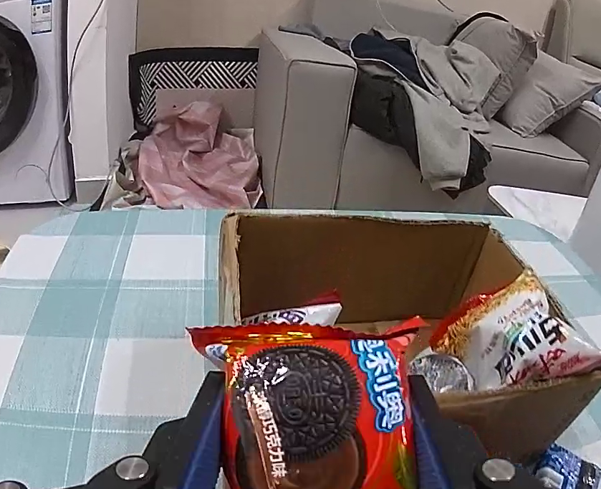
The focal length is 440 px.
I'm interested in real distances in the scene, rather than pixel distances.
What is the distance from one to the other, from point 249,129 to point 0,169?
1.16 metres

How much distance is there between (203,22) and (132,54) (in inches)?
13.84

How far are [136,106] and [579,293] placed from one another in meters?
1.89

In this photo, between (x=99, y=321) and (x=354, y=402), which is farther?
(x=99, y=321)

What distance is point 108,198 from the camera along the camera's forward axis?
4.952 ft

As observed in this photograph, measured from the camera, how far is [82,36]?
1231 mm

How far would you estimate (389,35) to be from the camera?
1.82m

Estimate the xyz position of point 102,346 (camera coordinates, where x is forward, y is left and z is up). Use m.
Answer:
(0.367, 0.182, -0.091)

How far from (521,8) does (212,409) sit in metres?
2.56

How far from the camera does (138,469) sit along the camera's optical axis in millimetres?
72

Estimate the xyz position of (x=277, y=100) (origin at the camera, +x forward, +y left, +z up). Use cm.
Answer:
(151.5, 8.4, 51.2)

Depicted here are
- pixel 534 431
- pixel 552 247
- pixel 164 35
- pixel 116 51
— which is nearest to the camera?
pixel 534 431

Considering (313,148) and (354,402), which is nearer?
(354,402)

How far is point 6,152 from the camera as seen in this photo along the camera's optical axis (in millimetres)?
1369

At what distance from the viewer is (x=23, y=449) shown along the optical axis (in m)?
0.26

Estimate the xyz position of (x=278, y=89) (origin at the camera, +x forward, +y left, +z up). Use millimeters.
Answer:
(1503, 81, 549)

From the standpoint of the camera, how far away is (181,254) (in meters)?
0.50

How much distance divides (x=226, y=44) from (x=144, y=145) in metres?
0.61

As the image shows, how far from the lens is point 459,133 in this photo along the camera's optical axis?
1545 mm

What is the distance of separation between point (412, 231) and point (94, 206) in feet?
4.70

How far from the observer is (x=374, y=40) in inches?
67.46

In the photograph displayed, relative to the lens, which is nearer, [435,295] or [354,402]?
[354,402]

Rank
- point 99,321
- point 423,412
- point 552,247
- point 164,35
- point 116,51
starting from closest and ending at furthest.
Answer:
1. point 423,412
2. point 99,321
3. point 552,247
4. point 116,51
5. point 164,35
